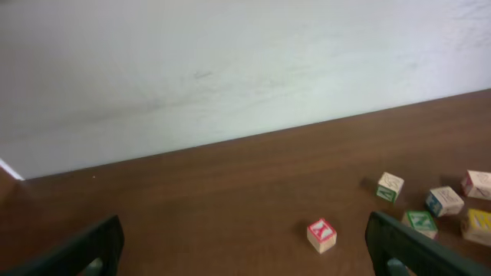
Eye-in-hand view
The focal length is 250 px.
- Where along the depth axis is the red-marked cube seen at (321, 232), counting from the camera?
A. 0.356 metres
B. 0.168 metres
- A
- Is the red-marked cube seen at (321, 232)'s width under 0.09 metres?
A. No
B. Yes
- B
